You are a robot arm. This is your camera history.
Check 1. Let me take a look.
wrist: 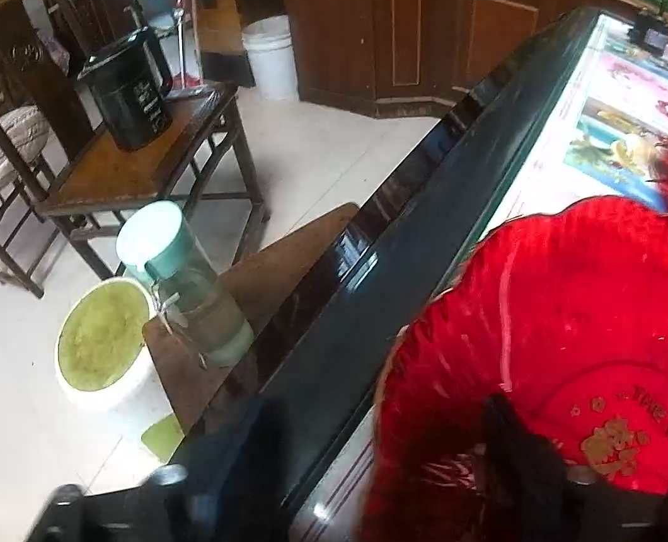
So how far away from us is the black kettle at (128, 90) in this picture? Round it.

0.67m

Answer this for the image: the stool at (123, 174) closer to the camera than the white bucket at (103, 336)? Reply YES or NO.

NO

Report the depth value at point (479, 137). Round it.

0.22m

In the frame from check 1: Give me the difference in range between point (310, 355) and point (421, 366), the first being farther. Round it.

0.03m

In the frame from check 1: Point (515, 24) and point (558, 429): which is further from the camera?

point (515, 24)

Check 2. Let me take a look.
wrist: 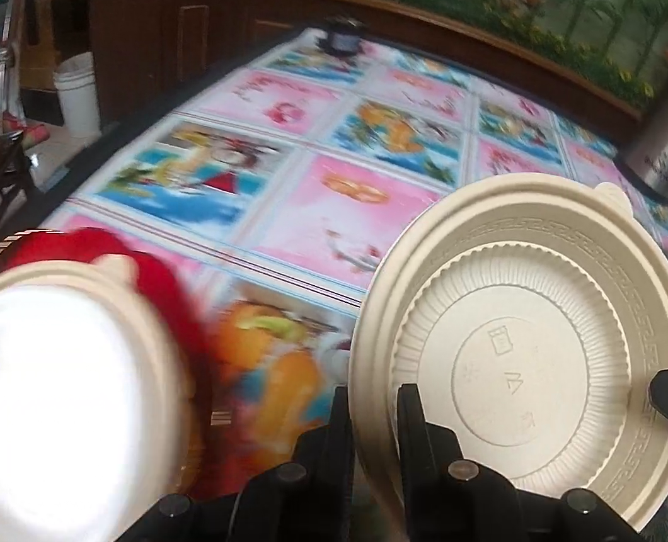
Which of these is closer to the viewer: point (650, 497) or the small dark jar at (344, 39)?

point (650, 497)

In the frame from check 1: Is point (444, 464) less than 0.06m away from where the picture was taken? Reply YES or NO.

NO

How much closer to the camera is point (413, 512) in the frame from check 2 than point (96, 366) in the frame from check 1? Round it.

0.51m

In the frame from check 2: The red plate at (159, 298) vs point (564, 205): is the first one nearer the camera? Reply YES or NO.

NO

